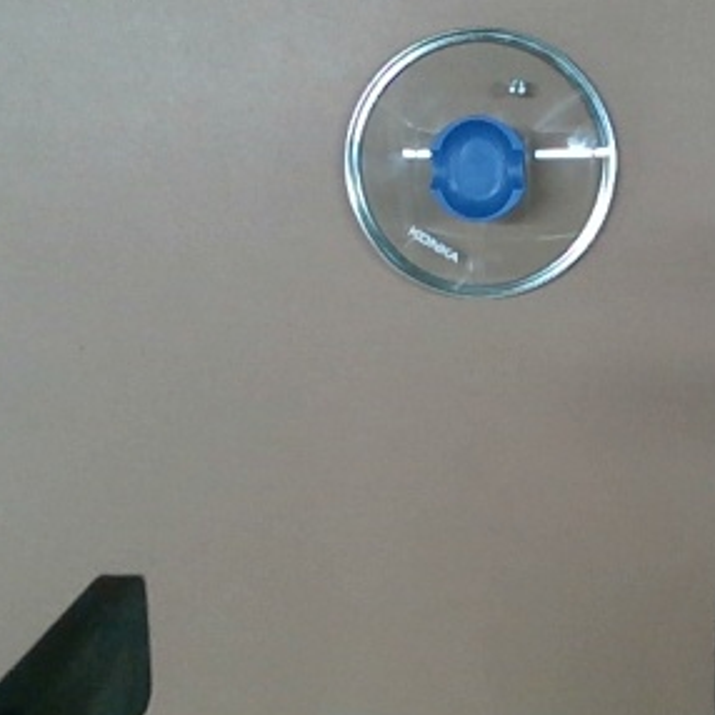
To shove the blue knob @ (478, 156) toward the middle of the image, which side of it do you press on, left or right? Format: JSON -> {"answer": "right"}
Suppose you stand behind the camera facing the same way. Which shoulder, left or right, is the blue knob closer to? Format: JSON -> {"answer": "right"}
